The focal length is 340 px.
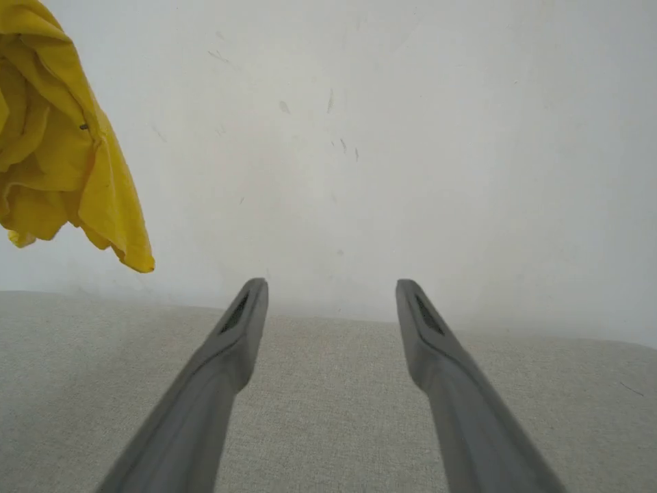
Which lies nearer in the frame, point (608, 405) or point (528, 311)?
point (608, 405)

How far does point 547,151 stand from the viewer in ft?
1.366

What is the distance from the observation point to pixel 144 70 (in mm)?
475

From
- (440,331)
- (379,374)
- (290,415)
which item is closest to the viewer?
(440,331)

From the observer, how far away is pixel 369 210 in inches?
19.52

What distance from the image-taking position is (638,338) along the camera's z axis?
1.616 ft

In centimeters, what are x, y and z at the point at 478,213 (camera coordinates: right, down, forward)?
(20.8, -4.5, 46.6)

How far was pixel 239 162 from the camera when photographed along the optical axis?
505mm

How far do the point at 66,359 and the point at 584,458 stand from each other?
1.641 feet

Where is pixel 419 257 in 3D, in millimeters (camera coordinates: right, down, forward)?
(137, 17, 511)

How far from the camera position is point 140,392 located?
318 mm

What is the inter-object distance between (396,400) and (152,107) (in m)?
0.507

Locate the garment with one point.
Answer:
[20, 123]

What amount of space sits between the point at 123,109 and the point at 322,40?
318 mm

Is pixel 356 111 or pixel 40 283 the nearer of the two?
pixel 356 111

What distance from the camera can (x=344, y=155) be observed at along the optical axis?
1.540 ft

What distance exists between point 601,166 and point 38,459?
64.4 centimetres

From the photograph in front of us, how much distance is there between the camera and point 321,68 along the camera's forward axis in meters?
0.428
